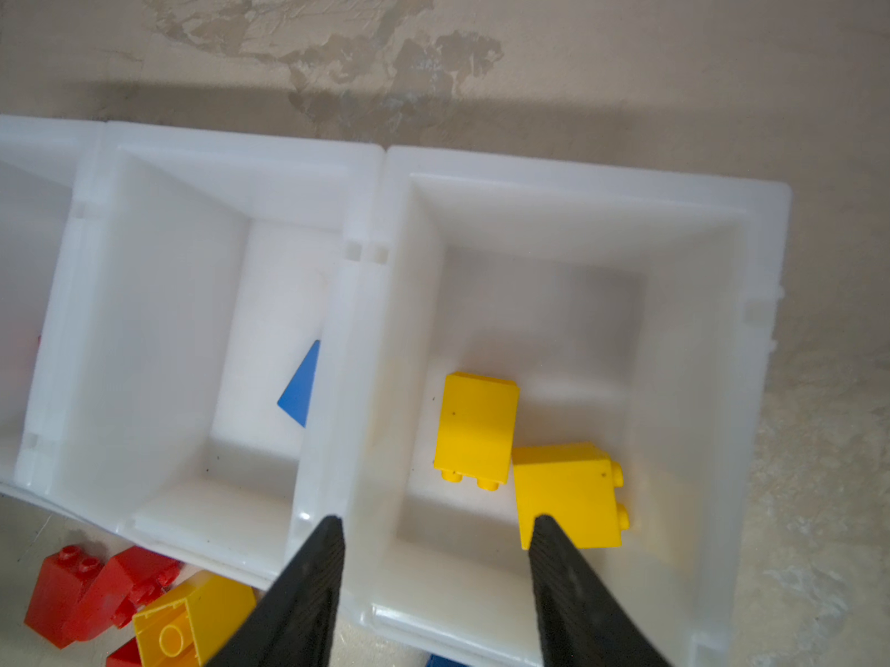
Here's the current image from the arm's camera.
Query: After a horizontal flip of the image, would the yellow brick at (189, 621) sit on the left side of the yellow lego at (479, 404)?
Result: no
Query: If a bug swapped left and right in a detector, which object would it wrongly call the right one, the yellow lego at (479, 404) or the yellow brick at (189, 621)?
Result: the yellow brick
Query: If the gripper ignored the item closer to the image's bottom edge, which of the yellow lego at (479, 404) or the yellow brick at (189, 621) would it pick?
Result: the yellow lego
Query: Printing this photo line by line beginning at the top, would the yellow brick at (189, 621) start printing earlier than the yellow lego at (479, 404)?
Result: no
